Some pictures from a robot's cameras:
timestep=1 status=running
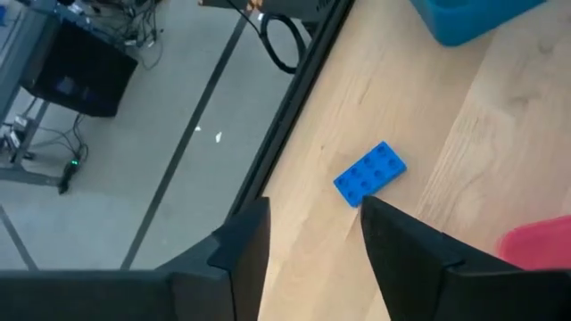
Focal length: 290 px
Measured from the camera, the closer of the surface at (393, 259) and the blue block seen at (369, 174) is the surface at (393, 259).
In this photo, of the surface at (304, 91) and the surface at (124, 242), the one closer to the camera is the surface at (304, 91).
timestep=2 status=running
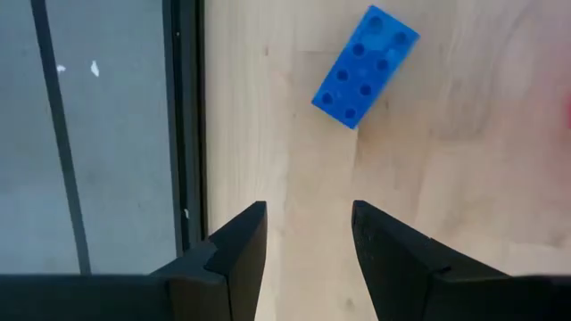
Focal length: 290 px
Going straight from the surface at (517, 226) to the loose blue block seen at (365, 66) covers 14.5 cm.
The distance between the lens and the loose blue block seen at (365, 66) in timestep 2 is 16.3 cm.
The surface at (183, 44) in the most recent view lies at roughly 18.6 cm from the camera.
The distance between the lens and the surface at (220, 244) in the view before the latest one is 6.9 cm.
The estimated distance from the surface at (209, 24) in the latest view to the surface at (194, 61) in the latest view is 2.8 cm.
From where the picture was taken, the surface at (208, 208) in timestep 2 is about 23.8 cm away.
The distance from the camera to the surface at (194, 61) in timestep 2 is 19.3 cm.
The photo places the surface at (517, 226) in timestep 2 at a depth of 18.7 cm.
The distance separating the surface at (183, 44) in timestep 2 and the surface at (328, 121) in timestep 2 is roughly 10.8 cm.
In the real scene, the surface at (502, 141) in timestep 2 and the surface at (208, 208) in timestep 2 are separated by 21.3 cm, point to point.
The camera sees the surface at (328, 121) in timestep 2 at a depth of 19.6 cm.
